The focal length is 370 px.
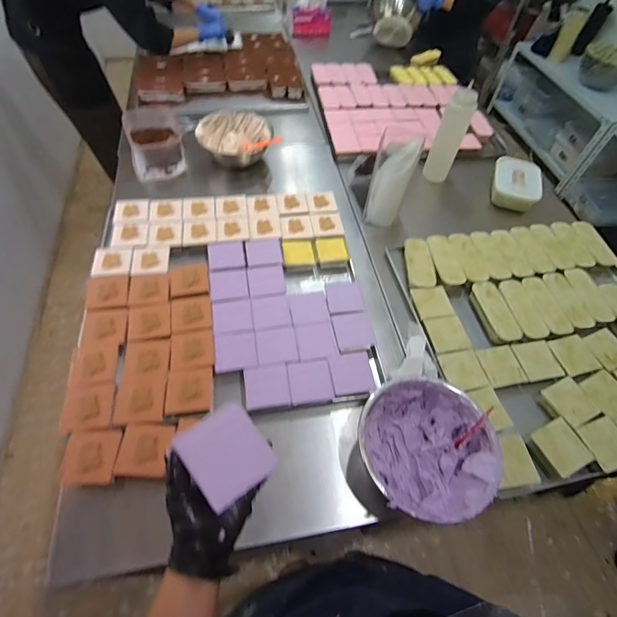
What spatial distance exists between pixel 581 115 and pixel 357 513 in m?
2.267

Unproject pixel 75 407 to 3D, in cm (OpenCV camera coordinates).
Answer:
(-40.5, 17.3, 64.2)

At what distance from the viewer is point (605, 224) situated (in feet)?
6.313

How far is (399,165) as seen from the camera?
87.2 cm

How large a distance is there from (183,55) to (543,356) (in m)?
1.551

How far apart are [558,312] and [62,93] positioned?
5.878 ft

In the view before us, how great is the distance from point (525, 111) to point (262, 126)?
1931 millimetres

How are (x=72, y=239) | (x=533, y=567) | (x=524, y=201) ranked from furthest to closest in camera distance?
(x=72, y=239)
(x=533, y=567)
(x=524, y=201)

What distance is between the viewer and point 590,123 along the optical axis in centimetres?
184.6

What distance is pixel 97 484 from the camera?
591 mm

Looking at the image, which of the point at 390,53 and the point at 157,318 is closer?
the point at 157,318

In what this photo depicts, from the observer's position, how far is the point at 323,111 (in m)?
1.254

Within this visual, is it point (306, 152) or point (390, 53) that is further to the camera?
point (390, 53)

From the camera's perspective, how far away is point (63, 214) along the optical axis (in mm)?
1854

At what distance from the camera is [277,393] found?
69.9 cm

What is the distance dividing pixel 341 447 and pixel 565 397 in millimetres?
455

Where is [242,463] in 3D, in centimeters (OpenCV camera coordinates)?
(-7.1, 16.8, 40.2)

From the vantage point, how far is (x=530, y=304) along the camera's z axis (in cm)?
83.5

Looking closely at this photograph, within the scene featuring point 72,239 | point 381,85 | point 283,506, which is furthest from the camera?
point 72,239

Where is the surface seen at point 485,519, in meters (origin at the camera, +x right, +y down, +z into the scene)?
(0.590, 0.704, 1.235)

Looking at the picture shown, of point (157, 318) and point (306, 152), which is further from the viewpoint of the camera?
point (306, 152)

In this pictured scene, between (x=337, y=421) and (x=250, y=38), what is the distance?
1.558 m

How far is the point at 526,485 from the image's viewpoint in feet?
2.071
